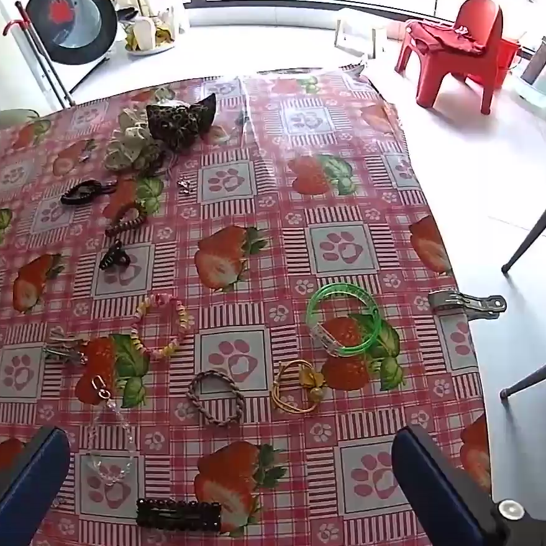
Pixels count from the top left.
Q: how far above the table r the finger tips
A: The tips are 222 millimeters up.
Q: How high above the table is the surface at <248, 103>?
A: Its height is 0 millimeters.
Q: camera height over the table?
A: The camera is at 354 millimeters.
